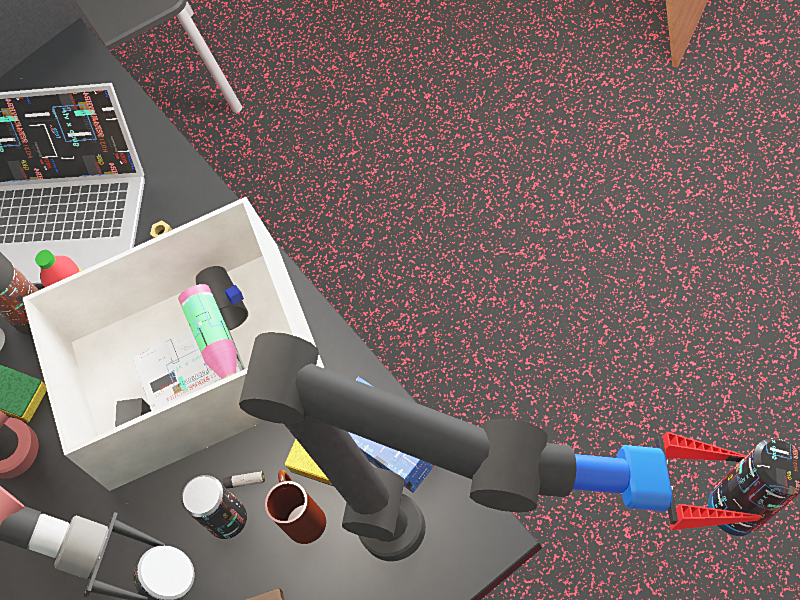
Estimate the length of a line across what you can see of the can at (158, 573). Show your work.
Actual span: about 8.6 cm
Endpoints: (134, 573), (193, 573)
Span in pixels = 193 - 134 = 59 px
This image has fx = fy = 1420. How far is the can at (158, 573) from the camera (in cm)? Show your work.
Depth = focal length * actual span / span in pixels = 1420 * 8.6 / 59 = 207.0 cm
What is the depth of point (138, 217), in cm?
253.7
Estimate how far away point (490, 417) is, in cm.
322.3
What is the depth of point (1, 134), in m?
2.550
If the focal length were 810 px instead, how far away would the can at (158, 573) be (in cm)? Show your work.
Depth = focal length * actual span / span in pixels = 810 * 8.6 / 59 = 118.1 cm
